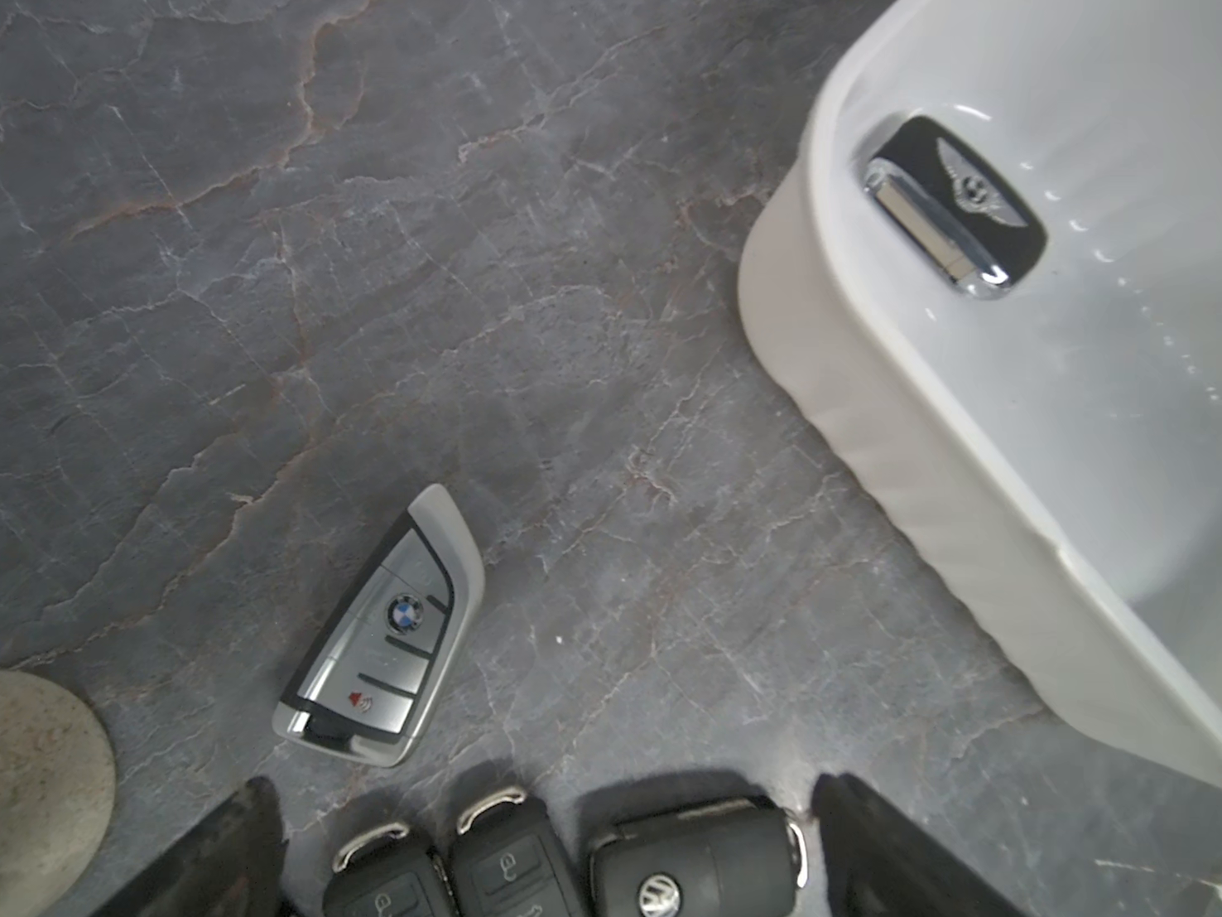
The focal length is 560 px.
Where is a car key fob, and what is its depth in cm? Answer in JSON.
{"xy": [358, 699], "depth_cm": 15.7}
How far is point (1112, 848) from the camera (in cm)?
20.0
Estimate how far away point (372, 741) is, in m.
0.157
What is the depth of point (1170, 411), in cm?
22.2
